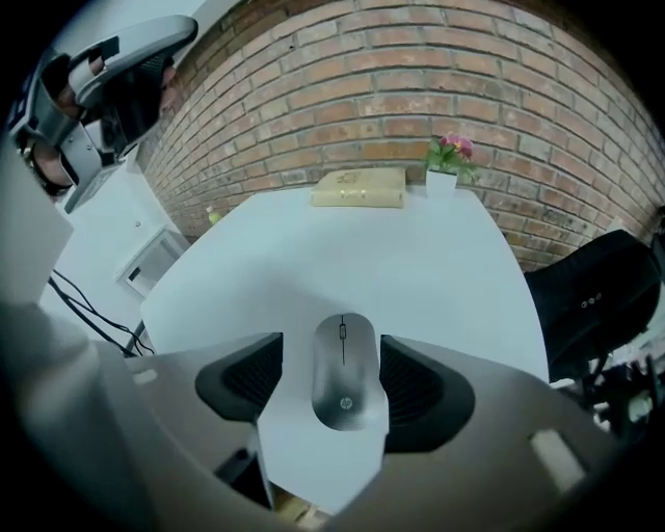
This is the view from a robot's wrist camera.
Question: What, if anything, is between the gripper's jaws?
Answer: A silver computer mouse

Question: Looking at this photo, what's the depth of point (257, 250)? Use a full sentence.
Answer: The estimated depth of point (257, 250) from the camera is 31.4 cm.

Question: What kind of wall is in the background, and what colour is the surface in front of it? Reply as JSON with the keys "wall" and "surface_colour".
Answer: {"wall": "brick", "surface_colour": "white"}

Question: Could you work out the distance between the white table @ (344, 244) and point (257, 250)? Use a full sentence.
Answer: The distance from the white table @ (344, 244) to point (257, 250) is 18.5 cm.

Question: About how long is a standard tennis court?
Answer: A standard tennis court is about 24 metres (78 feet) long.

Question: What's the camera's distance to point (307, 281)? Use a full sentence.
Answer: Point (307, 281) sits 23.3 cm from the camera.

Question: Is the distance from the camera to point (283, 171) greater than the distance to the white table @ (344, 244)? Answer yes or no.
Answer: yes

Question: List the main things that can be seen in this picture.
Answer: Computer mouse, yellowish package, potted flowers, white table, black chair, cables, another gripper

